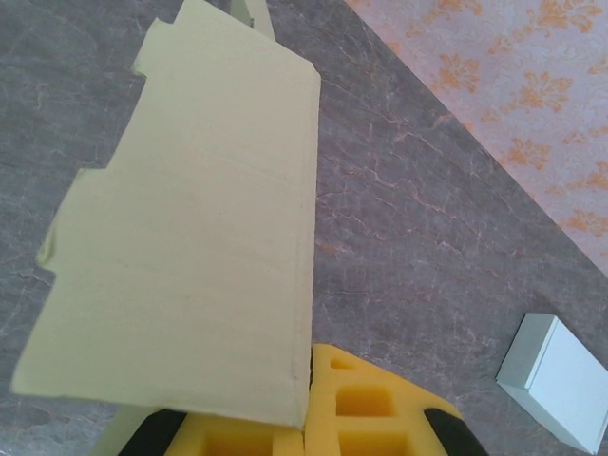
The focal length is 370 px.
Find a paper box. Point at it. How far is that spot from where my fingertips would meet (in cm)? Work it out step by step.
Where the fingertips would meet: pixel (304, 367), depth ≈ 9.4 cm
Paper box: pixel (549, 372), depth ≈ 44.3 cm
Ahead = object depth − fingertip depth = 44.3 − 9.4 = 34.9 cm
Right of the fingertips ≈ 29.9 cm
Down from the fingertips ≈ 13.8 cm
Straight-line distance = √(ahead² + right² + down²) = √(34.9² + 29.9² + 13.8²) = 48.0 cm
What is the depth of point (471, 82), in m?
0.437
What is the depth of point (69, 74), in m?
0.309
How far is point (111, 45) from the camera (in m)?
0.324
